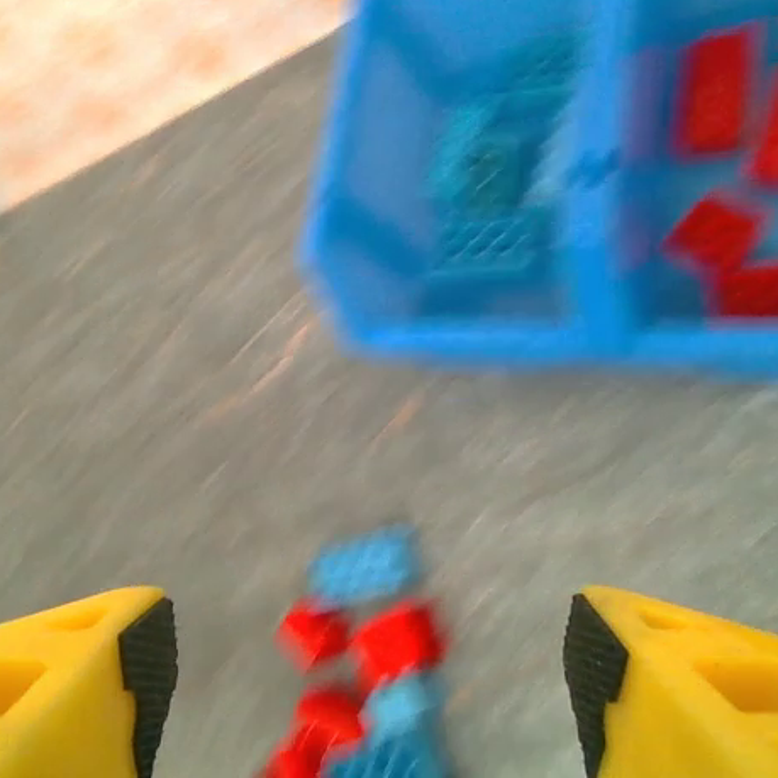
Suppose something hits the red lego at [717, 70] on the side opposite the small blue lego at [366, 566]. Does the red lego at [717, 70] move left or right in the image? left
If a push sent the small blue lego at [366, 566] sliding away from the red lego at [717, 70], which direction would it head from the camera's viewpoint, right or left? left
